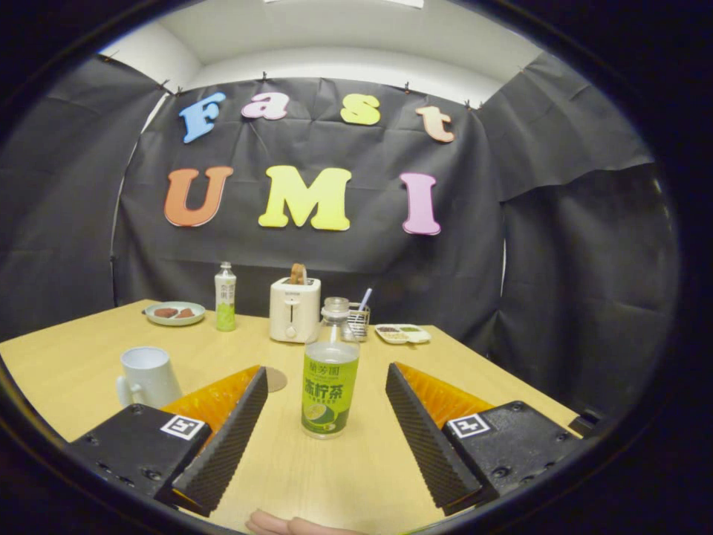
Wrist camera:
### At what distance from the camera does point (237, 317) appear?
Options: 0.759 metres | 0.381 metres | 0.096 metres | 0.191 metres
0.759 metres

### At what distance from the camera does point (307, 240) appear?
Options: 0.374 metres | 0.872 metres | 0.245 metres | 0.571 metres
0.872 metres

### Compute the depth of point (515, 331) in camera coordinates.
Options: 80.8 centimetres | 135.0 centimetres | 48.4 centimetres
80.8 centimetres

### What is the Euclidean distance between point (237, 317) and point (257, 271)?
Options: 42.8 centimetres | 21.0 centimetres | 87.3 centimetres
21.0 centimetres

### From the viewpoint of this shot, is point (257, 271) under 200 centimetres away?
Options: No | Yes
Yes

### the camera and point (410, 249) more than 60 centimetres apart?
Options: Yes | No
Yes

